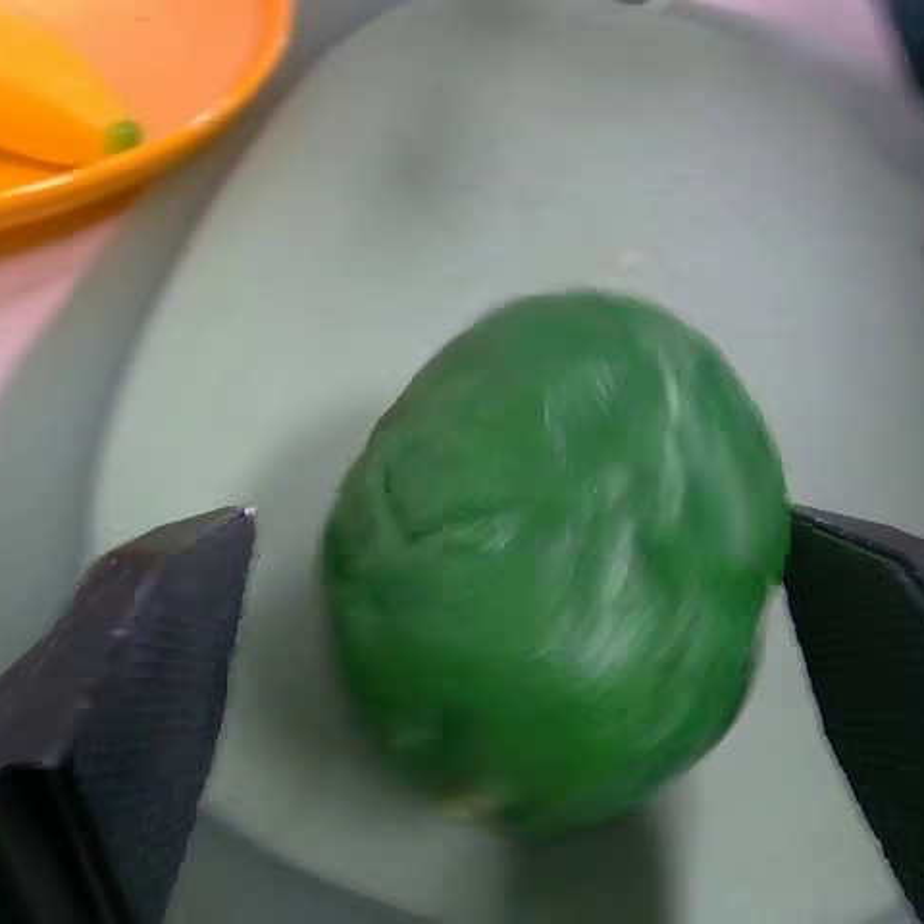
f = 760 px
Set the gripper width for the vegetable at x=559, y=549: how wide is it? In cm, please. 5.0 centimeters
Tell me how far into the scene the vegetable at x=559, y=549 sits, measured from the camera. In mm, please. 75 millimeters
